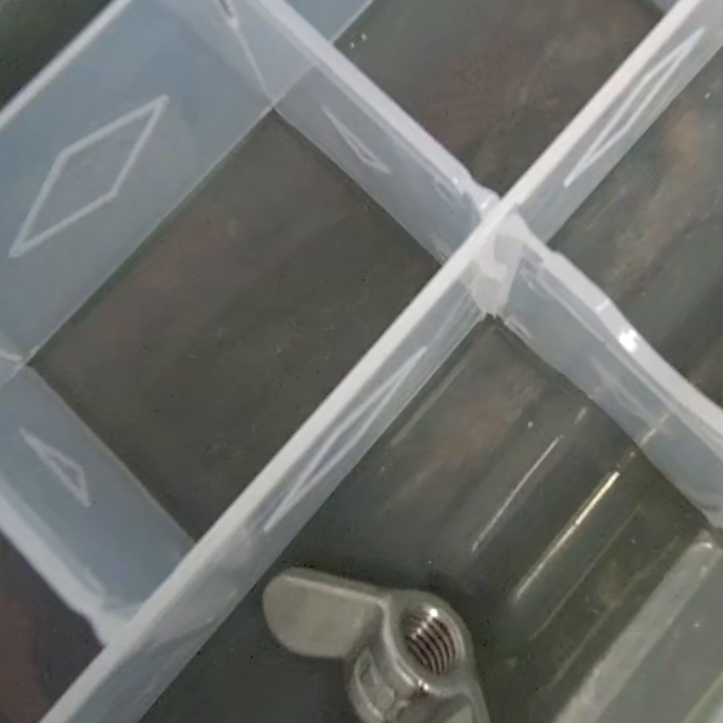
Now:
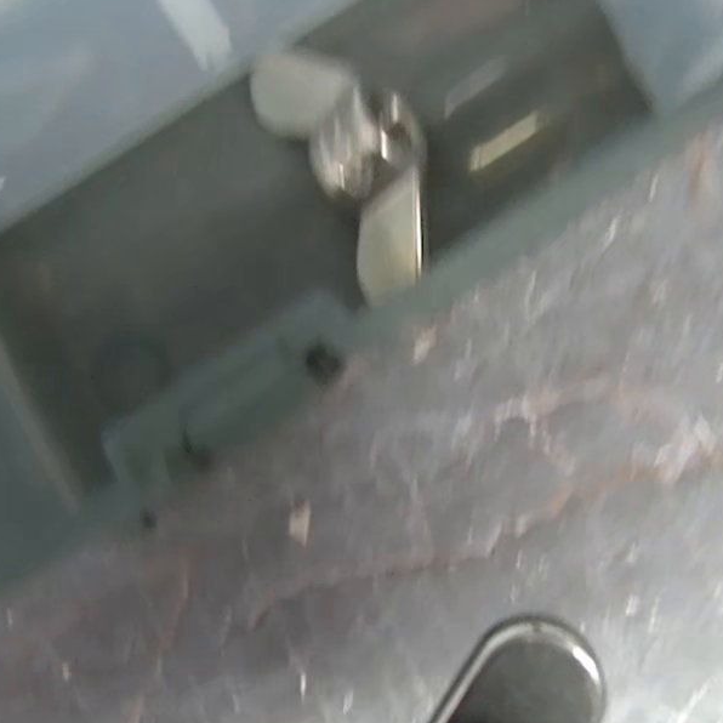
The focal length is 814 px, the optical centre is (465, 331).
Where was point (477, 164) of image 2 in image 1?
[518, 611]
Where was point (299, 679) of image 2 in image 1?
out of view
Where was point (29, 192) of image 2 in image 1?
out of view
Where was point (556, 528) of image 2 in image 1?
out of view
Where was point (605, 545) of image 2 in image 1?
out of view
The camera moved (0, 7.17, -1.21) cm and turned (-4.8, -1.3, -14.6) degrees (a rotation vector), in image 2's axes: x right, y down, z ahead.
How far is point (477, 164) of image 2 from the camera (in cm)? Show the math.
Match in image 1: (518, 611)
Lens distortion: small, but non-square pixels can throw off triangulation
Depth by eye: about 17.2 cm
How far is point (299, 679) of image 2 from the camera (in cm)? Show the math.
Match in image 1: out of view, so can't triangulate
Depth by eye: about 16.3 cm
